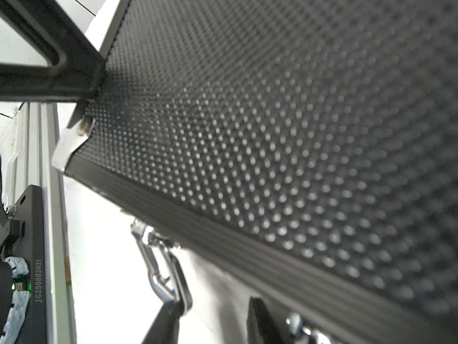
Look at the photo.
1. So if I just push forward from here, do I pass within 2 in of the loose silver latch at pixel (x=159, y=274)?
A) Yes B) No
A
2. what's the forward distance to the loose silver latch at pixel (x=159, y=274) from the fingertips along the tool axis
16 mm.
